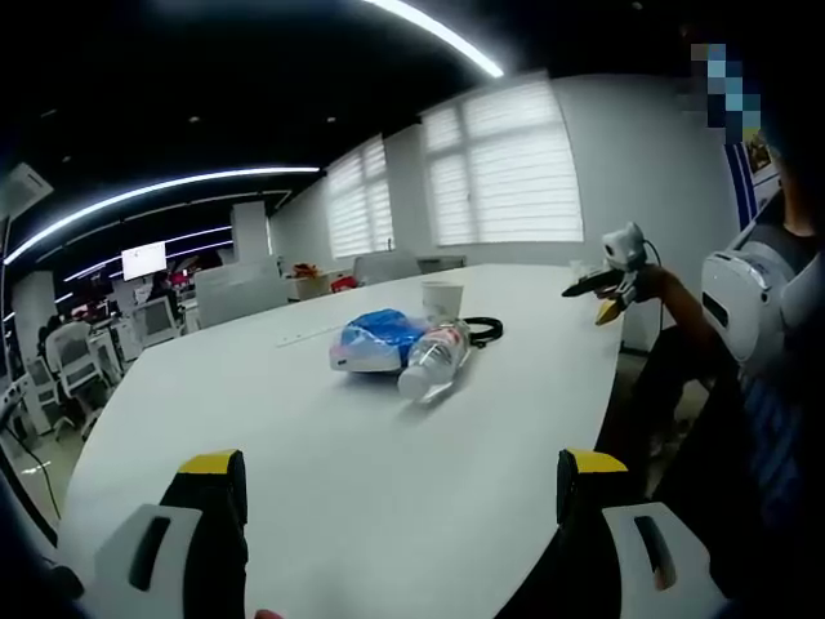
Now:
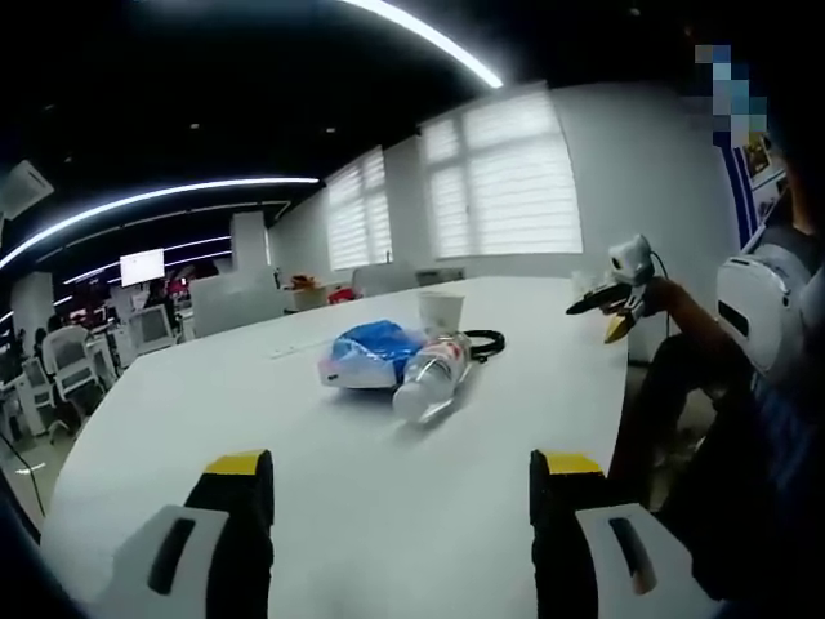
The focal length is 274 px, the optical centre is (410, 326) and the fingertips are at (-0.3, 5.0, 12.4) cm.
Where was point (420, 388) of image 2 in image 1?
[423, 372]
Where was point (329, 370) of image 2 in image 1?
[339, 355]
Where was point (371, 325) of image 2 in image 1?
[376, 313]
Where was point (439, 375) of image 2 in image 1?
[440, 360]
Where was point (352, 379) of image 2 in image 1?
[360, 364]
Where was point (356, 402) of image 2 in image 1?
[363, 386]
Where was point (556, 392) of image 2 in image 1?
[550, 376]
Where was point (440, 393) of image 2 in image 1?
[441, 377]
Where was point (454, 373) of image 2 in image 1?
[454, 358]
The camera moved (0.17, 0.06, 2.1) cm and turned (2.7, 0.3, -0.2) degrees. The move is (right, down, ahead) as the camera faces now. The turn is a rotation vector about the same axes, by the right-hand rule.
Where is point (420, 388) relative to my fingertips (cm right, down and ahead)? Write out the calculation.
In image 1: (423, 372)
Lens distortion: small
Without the rotation = (423, 372) rotated by (-2.7, -0.3, 0.2) degrees = (421, 385)
Parallax in y = 385 - 388 = -3 px, too small to triangulate
Depth ~ 25.6 cm
Right of the camera = (x - centre x) * depth / focal length = (420 - 410) * 25.6 / 274 = 0.9 cm
Down from the camera = (y - centre y) * depth / focal length = (388 - 326) * 25.6 / 274 = 5.8 cm
Offset = (right, down, depth) - fingertips = (0.9, 5.8, 25.6) - (-0.3, 5.0, 12.4) = (1.2, 0.8, 13.2) cm
Between the fingers? no
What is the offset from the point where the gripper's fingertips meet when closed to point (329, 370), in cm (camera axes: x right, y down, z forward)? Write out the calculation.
In image 1: (339, 355)
Lens distortion: small
Without the rotation = (339, 355) rotated by (-2.7, -0.3, 0.2) degrees = (337, 368)
Parallax in x = 337 - 329 = 8 px, too small to triangulate
Depth ~ 30.8 cm
Right of the camera ~ -9.5 cm
Down from the camera ~ 5.2 cm
Offset = (right, down, depth) - fingertips = (-9.5, 5.2, 30.8) - (-0.3, 5.0, 12.4) = (-9.2, 0.2, 18.4) cm
Between the fingers? no
